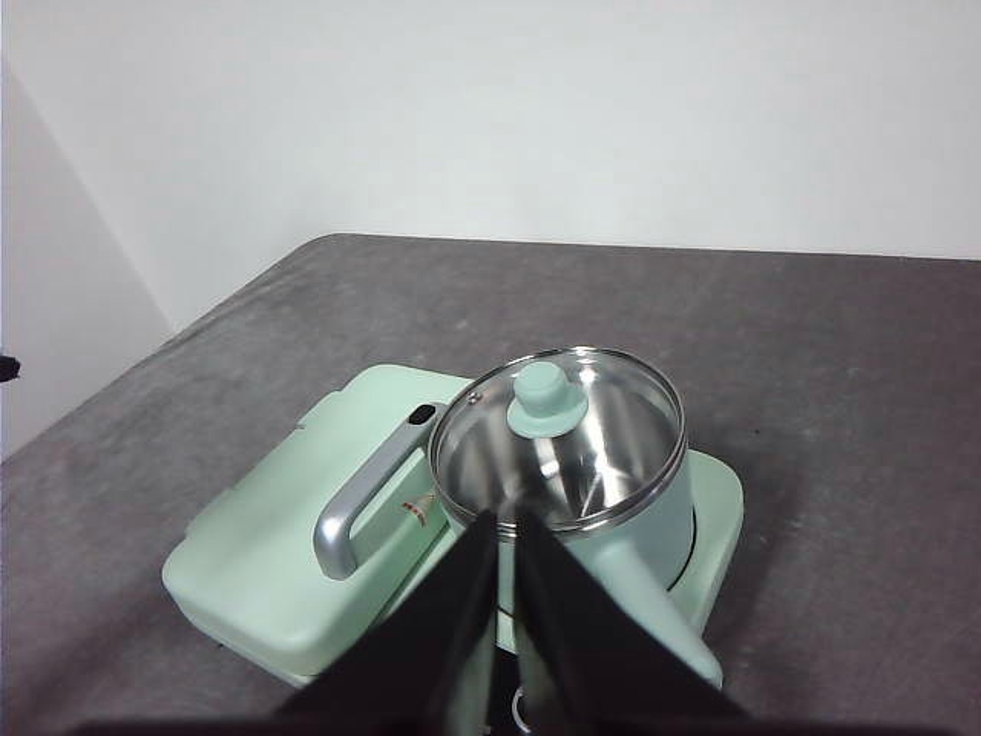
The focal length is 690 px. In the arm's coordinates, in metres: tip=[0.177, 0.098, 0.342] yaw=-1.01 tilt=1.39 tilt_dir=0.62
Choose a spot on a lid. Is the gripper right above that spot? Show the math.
Lid: at (570, 433)
Where the gripper would land: below the picture
Offset right in the picture ≈ -0.003 m
Offset up in the picture ≈ 0.237 m
Picture right, in the arm's axes = (cos(yaw), sin(yaw)) = (cos(-1.01), sin(-1.01)) = (0.532, -0.847)
Picture up, in the arm's axes = (-sin(yaw), cos(yaw)) = (0.847, 0.532)
Move = offset right · picture right + offset up · picture up = -0.003 · (0.532, -0.847) + 0.237 · (0.847, 0.532) = (0.199, 0.129) m
Goal = tip + move = (0.177, 0.098) + (0.199, 0.129) = (0.376, 0.227) m
Length of the move = √(0.199² + 0.129²) = 0.237 m
Lined up (within 0.02 m)? 0.237 ≥ 0.02, so no
